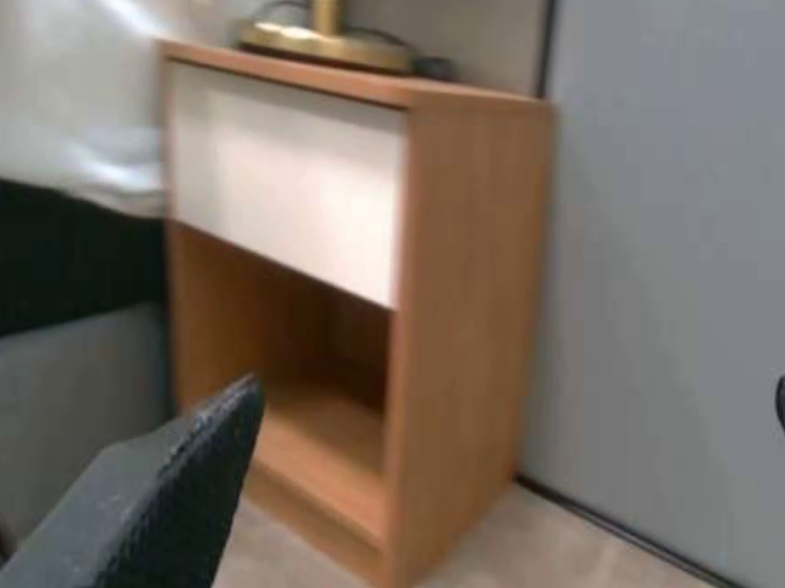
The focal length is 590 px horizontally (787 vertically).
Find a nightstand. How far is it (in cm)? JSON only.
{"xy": [356, 230], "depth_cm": 57.7}
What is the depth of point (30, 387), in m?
0.675
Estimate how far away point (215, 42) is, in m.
0.757
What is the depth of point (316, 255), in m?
0.613
